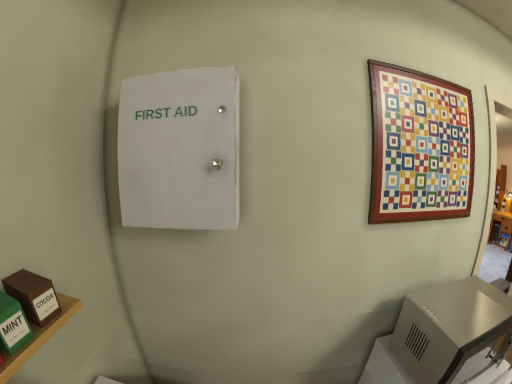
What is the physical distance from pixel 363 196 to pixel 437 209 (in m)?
0.387

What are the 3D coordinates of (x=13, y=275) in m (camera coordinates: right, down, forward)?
(-0.503, 0.173, 0.267)

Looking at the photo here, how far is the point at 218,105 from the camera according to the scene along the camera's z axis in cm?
58.6

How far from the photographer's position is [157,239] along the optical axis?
794 mm

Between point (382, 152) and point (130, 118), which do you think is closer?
point (130, 118)

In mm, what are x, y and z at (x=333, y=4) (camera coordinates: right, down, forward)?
(307, -742, 672)

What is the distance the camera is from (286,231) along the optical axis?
792 mm

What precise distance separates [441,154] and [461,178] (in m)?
0.182

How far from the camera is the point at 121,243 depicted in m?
0.797

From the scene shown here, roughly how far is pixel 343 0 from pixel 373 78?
1.221ft

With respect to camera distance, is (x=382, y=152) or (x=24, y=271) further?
(x=382, y=152)

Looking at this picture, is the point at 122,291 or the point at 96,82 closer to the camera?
the point at 96,82

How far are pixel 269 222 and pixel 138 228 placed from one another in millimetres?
488

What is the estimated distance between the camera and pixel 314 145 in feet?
2.468

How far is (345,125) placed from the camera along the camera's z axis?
74.3 centimetres

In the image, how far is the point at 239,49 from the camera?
70.3 centimetres

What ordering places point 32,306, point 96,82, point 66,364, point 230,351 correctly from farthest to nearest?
point 230,351 > point 96,82 > point 66,364 > point 32,306

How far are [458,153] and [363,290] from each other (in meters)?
0.739

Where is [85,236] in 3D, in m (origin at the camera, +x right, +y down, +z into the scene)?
(-0.585, 0.153, 0.637)

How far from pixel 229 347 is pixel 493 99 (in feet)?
6.017

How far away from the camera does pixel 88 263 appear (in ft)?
2.090

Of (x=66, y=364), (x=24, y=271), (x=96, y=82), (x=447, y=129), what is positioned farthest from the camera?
(x=447, y=129)

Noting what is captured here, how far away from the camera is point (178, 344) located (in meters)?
0.867
